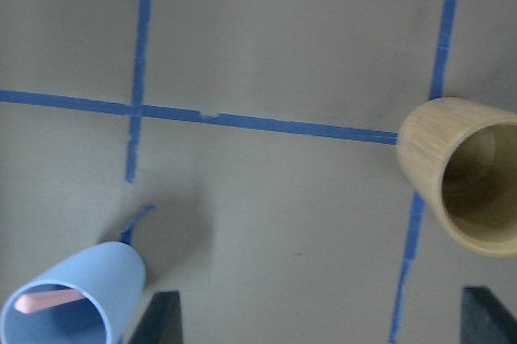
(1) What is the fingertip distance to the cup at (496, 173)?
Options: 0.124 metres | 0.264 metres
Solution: 0.264 metres
